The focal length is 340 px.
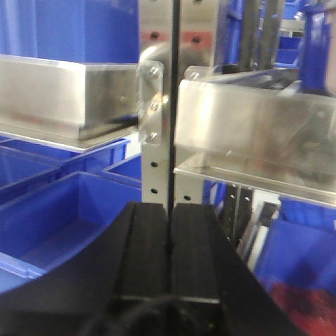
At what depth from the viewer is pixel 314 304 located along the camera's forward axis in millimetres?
884

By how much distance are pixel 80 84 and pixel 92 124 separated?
0.050 meters

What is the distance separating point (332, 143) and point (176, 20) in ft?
0.825

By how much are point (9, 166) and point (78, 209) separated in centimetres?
28.8

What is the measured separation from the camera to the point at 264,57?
0.906m

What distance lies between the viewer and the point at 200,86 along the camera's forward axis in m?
0.333

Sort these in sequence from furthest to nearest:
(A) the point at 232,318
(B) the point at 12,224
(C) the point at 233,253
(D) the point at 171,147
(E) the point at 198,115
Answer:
(B) the point at 12,224 > (D) the point at 171,147 > (E) the point at 198,115 > (C) the point at 233,253 > (A) the point at 232,318

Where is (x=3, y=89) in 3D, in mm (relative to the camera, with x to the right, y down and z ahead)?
(-207, -98, 427)

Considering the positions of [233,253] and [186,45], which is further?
[186,45]

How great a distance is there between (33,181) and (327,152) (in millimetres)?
867

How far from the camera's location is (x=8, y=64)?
413 millimetres

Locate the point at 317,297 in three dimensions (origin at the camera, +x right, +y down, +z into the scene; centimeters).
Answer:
(37.8, 32.7, 90.6)

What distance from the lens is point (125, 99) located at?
0.463 m

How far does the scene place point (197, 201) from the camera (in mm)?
533

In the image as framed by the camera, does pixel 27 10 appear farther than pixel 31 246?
No

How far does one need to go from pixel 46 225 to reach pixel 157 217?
3.275 feet

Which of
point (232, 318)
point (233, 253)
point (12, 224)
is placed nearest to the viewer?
point (232, 318)

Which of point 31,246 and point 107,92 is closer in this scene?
point 107,92

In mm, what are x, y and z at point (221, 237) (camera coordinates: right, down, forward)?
(15, 19, 96)

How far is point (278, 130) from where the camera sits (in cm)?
32.1

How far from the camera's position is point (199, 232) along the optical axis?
97mm

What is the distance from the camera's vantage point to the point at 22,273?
0.636m

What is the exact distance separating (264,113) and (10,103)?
30.9cm
